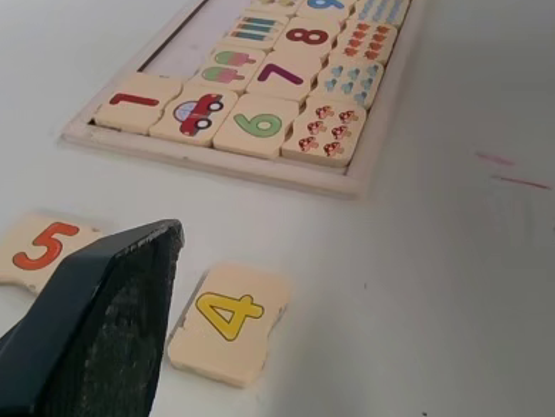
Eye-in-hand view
Input: Give me the depth of the surface at column 121, row 256. In centimeters, please. No need to be exact.
Output: 8
Input: Give me the depth of the surface at column 306, row 291. In centimeters, please. No need to be exact.
Output: 18
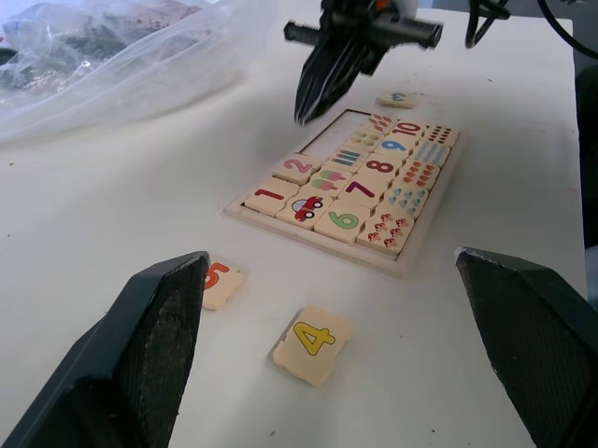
Input: Give me the depth of the surface at column 557, row 423. In centimeters, please. No need to be exact.
Output: 6
Input: Give me the depth of the surface at column 120, row 197. In centimeters, please. No need to be exact.
Output: 28
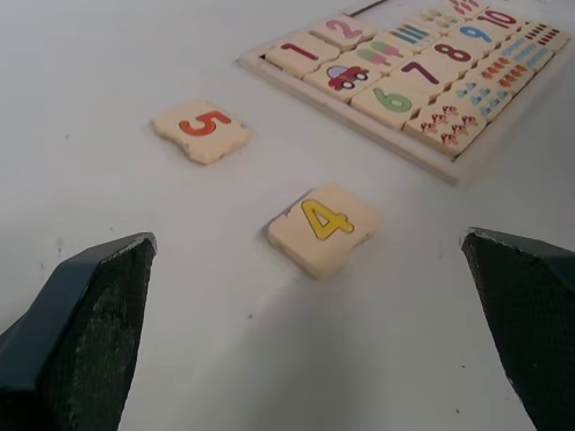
Input: Give me the depth of the surface at column 83, row 285. In centimeters, please. No need to be exact.
Output: 7
Input: Give me the depth of the surface at column 107, row 411. In centimeters, please. No need to be exact.
Output: 7
